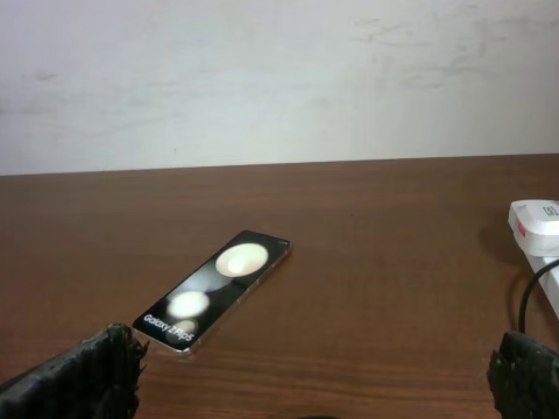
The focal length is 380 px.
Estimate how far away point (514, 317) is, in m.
0.309
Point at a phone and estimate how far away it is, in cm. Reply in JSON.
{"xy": [178, 320], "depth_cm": 33.6}
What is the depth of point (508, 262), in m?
0.368
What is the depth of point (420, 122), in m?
0.576
